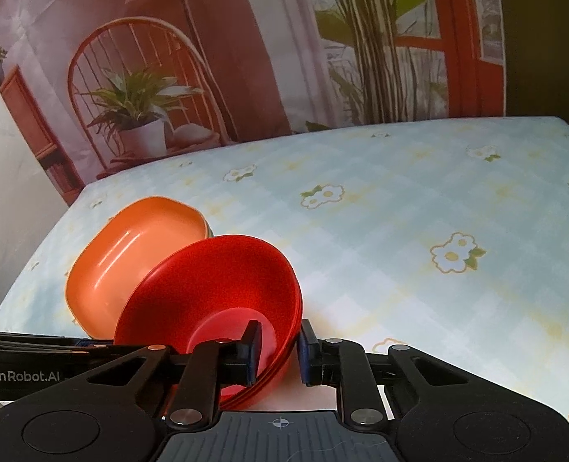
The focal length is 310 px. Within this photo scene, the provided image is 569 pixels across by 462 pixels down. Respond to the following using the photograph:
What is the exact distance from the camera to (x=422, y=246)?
0.767 ft

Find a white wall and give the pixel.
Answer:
[0,181]

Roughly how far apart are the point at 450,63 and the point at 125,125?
67.3cm

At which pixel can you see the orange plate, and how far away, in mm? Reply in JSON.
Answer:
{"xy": [127, 255], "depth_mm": 301}

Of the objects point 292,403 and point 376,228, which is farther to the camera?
point 376,228

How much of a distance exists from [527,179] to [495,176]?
4.2 cm

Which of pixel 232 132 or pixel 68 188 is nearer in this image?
pixel 232 132

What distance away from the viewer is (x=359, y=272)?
23.4cm

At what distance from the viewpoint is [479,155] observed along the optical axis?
0.307m

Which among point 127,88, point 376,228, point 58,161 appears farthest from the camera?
point 58,161

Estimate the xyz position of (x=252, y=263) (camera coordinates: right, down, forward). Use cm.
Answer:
(-1.9, 1.9, 18.1)

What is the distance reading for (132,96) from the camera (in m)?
0.562

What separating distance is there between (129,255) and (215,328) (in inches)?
6.77

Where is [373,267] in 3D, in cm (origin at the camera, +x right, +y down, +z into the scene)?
(7.0, 2.8, 23.3)

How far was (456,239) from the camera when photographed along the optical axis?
22.8cm

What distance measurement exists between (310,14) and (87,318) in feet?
1.661

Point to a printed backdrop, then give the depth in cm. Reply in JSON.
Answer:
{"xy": [209, 70], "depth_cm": 50.1}

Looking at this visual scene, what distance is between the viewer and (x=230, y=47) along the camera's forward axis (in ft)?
1.521

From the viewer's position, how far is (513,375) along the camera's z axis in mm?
137

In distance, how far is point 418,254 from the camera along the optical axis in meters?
0.229
